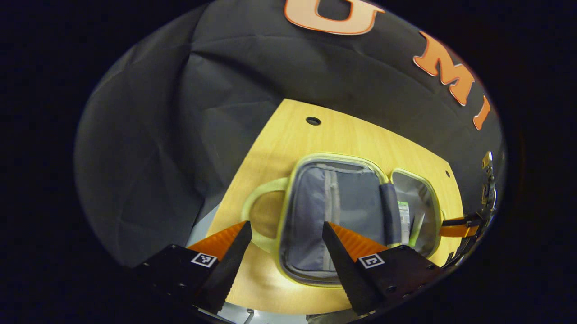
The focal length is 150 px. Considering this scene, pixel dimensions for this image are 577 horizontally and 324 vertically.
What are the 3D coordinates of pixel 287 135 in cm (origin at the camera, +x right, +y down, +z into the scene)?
(0.0, -10.0, 42.4)

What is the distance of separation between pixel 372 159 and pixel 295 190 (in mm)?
322

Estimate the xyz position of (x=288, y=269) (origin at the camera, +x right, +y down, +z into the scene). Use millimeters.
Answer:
(0, 178, 162)

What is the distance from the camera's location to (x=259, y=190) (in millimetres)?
264

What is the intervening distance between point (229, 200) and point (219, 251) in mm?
193

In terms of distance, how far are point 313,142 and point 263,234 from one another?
315 millimetres

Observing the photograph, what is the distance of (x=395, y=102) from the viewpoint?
1.381ft

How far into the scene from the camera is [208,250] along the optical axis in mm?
74

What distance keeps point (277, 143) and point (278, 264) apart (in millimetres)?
329

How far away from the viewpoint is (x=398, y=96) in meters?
0.389

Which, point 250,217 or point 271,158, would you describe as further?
point 271,158

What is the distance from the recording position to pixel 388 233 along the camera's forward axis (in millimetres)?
200

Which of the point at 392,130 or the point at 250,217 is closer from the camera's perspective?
the point at 250,217

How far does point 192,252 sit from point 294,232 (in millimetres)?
174

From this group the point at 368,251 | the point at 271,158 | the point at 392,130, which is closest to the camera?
the point at 368,251

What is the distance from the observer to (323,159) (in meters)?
0.307

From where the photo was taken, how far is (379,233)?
21.1cm

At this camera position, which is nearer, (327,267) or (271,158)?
(327,267)

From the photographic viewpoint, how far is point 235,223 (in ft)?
0.749

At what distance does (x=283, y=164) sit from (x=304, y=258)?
9.36 inches

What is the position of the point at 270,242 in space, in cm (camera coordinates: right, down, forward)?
(-2.8, 14.3, 20.1)

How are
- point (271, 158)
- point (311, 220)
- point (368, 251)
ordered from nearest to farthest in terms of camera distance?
1. point (368, 251)
2. point (311, 220)
3. point (271, 158)

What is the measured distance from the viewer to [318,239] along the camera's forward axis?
202 mm
